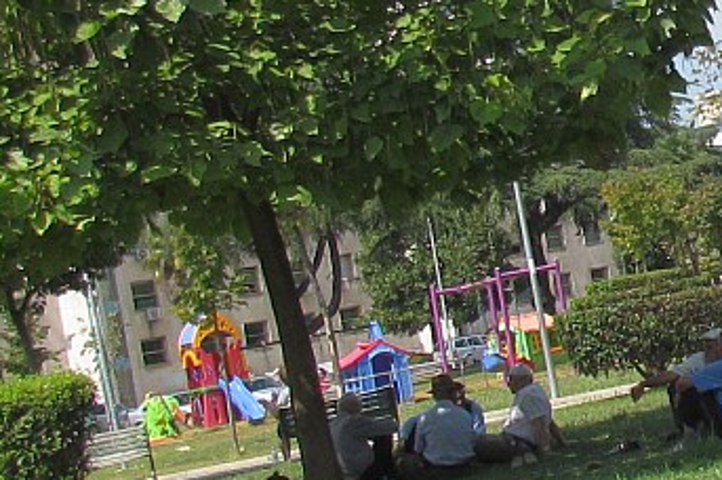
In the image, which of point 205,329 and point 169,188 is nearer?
point 169,188

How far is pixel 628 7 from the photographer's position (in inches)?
487

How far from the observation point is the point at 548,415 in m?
15.4

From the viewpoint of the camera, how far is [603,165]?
581 inches

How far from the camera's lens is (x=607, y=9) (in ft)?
41.4

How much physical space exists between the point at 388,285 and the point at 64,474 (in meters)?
53.1

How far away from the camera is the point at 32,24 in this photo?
1224 cm

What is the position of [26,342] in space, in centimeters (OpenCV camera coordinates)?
(-541, 165, 2752)

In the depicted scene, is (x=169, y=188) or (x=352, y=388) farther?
(x=352, y=388)

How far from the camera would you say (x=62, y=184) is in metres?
11.5

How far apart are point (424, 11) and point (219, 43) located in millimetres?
1567

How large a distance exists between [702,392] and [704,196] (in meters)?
44.7

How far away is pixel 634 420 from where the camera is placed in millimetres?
17763

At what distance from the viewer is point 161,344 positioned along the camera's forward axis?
74991 mm

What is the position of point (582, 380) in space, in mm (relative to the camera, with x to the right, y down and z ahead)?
(4016, 2543, 30565)

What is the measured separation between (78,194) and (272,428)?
2714 cm

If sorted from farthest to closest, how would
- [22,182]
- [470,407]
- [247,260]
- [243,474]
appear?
[247,260] → [243,474] → [470,407] → [22,182]

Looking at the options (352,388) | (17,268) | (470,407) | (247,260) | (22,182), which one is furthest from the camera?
(247,260)

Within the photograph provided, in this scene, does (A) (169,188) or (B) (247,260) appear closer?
(A) (169,188)

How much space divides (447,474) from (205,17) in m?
5.27

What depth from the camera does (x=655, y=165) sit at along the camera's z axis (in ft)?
221

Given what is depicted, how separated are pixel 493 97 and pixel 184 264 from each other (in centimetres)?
2411

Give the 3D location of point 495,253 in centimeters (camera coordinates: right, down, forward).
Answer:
(563, 57, 7049)
